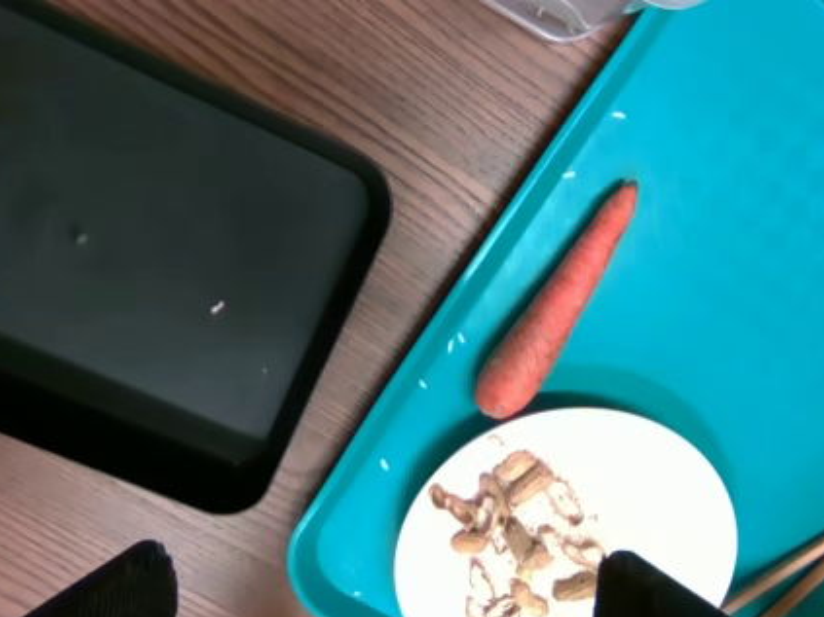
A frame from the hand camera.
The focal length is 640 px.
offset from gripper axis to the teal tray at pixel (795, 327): 21 cm right, 6 cm down
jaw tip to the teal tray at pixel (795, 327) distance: 32 cm
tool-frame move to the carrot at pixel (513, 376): 6 cm right, 7 cm down, 20 cm forward
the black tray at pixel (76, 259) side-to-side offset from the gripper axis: 15 cm left
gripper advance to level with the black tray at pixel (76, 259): 23 cm
